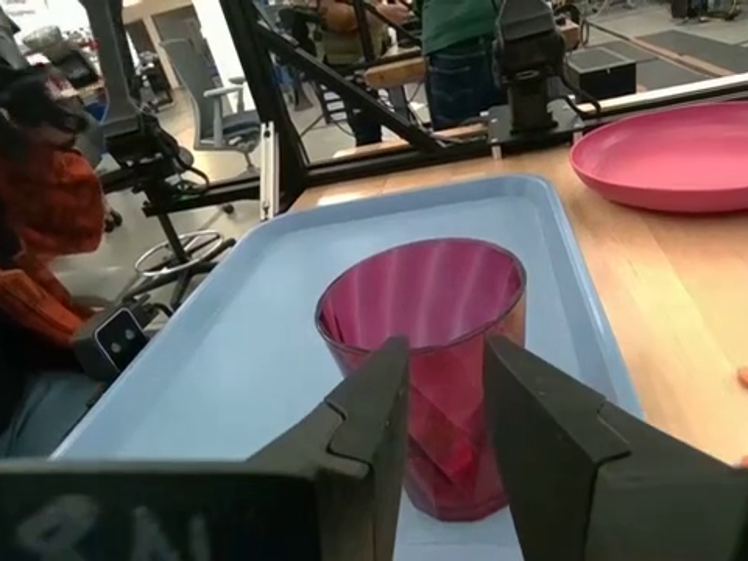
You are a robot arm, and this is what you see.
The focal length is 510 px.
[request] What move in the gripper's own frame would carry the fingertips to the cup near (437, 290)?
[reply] 0.8 cm right / 3.6 cm down / 13.2 cm forward
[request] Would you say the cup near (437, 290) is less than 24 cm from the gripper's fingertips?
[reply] yes
